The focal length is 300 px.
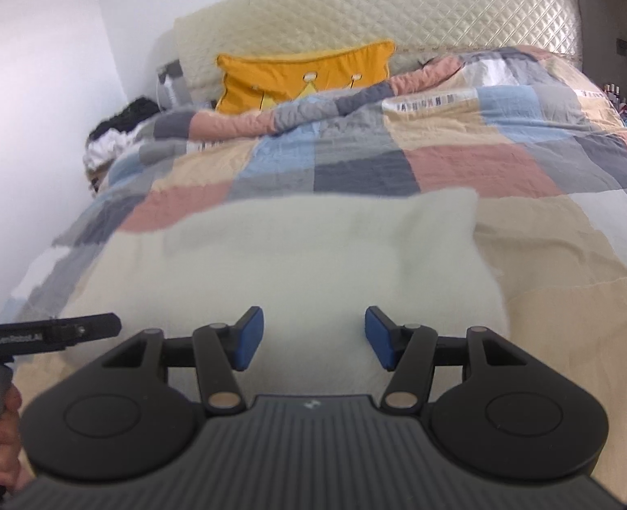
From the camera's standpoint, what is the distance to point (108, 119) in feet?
3.53

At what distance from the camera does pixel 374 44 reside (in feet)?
2.80

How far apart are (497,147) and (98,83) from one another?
1.74 meters

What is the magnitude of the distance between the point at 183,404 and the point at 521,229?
380mm

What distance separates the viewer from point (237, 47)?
3.264 ft

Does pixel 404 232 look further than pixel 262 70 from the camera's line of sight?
No

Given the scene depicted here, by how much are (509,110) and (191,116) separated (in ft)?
2.77

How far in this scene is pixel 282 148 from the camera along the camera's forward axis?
26.30 inches

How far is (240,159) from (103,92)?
3.932 ft

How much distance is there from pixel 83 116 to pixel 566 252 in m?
1.74

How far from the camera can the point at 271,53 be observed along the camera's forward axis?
1.00m

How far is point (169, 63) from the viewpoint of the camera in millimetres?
1144

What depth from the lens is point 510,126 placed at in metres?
0.53

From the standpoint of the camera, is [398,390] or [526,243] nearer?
[398,390]

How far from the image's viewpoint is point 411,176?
1.498 ft

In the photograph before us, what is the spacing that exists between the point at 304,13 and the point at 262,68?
11.46 inches

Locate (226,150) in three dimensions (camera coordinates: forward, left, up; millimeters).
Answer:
(735, 229, 274)

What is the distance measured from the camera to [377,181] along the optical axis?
465 millimetres

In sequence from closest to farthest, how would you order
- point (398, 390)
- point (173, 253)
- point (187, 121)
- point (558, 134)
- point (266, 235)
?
point (398, 390) < point (266, 235) < point (173, 253) < point (558, 134) < point (187, 121)

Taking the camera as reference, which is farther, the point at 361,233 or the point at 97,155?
the point at 97,155

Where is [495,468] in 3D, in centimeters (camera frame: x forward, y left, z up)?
(3.4, -3.0, -3.6)

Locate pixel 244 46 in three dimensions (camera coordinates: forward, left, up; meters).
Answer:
(0.991, 0.284, 0.845)

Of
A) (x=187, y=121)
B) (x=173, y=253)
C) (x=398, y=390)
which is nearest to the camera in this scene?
(x=398, y=390)
